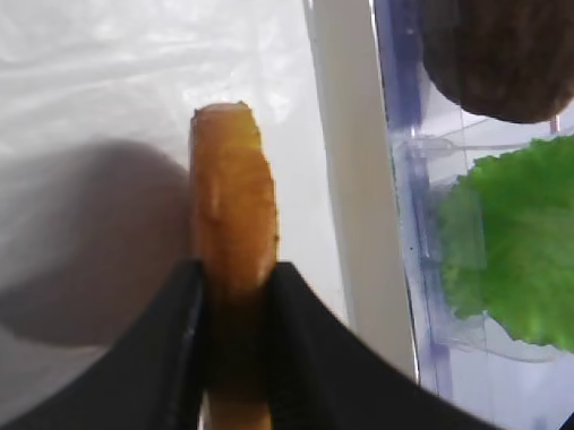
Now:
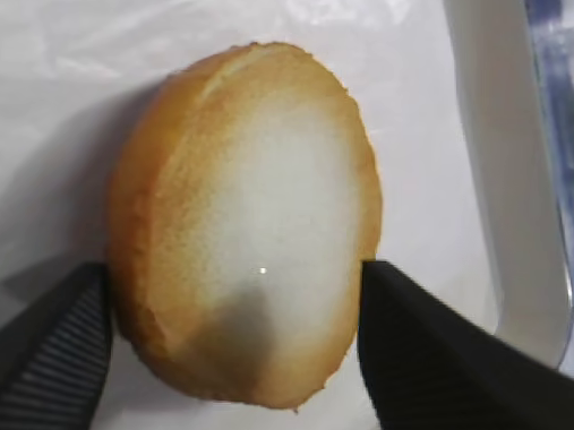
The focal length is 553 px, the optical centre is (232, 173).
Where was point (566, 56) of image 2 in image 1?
[424, 158]
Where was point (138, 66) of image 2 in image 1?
[36, 144]
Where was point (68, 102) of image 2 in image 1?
out of view
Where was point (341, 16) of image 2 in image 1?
hidden
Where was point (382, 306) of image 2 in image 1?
on the gripper
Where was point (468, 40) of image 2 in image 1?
[340, 141]
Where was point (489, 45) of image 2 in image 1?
[357, 147]
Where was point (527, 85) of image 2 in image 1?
[386, 184]
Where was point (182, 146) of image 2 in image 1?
moved
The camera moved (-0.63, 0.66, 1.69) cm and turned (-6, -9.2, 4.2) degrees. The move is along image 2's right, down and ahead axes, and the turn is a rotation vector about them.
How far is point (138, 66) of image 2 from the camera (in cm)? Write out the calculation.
In image 1: (36, 144)
Lens distortion: small
Corrected for the turn = (36, 144) rotated by (6, 9.2, -4.2) degrees = (126, 99)
Shift in y = 99 − 66 = 33 px
Pixels from centre = 99 − 173 = -74 px
Depth = (focal length × move down − pixels from centre × move ahead) ÷ shift = (553 × 0.66 − (-74) × 1.69) ÷ 33 = (364.98 − (-125.06)) ÷ 33 = 490.04 ÷ 33 = 14.8 cm
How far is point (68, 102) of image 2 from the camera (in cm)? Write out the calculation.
In image 1: out of view, so can't triangulate
Depth by eye ≈ 14.4 cm
